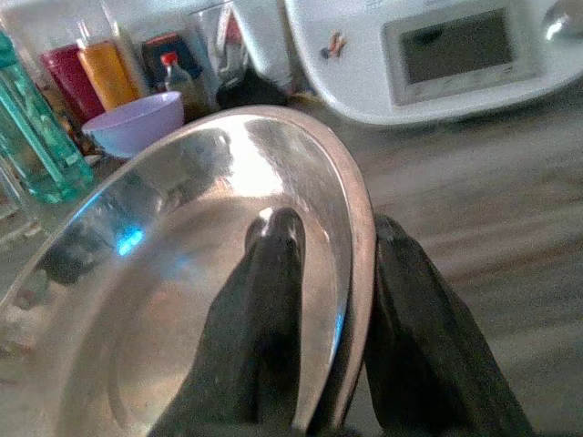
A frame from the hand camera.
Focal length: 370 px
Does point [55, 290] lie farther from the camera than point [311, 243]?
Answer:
yes
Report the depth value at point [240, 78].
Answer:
50.3 centimetres
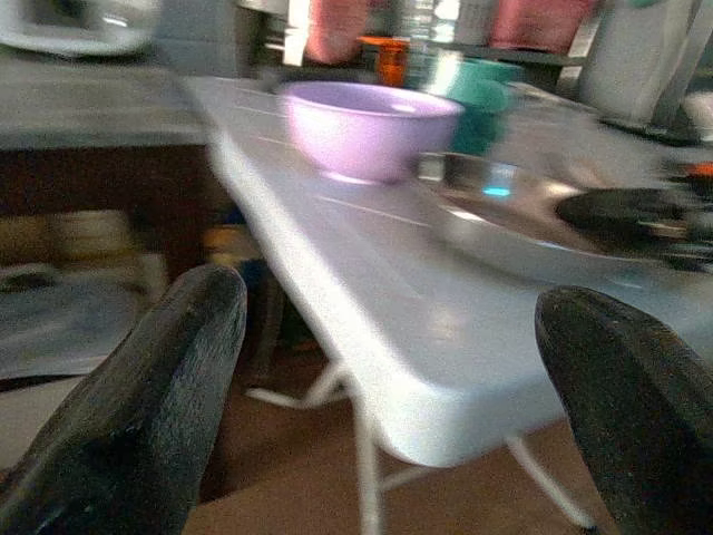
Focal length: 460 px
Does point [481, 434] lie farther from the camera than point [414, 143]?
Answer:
no
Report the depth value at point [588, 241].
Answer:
29.6 centimetres
